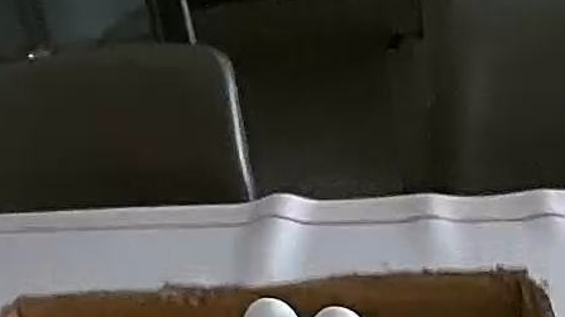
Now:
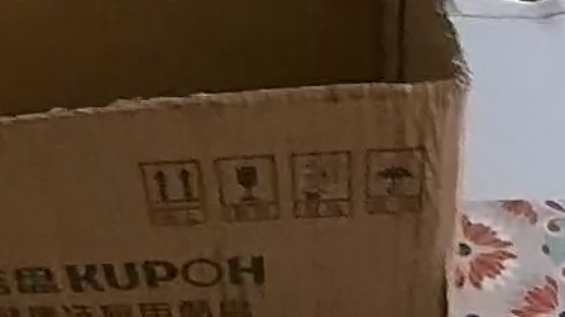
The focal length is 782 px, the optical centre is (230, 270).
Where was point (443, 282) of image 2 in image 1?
out of view
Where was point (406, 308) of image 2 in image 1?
out of view
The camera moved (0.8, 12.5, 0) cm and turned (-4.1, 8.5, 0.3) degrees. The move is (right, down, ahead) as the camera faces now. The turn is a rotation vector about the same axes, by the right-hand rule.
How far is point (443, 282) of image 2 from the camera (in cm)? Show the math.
Same point in image 1: out of view, so can't triangulate
Depth ≈ 24.9 cm
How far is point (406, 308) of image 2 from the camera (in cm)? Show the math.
Same point in image 1: out of view, so can't triangulate
Depth ≈ 25.6 cm
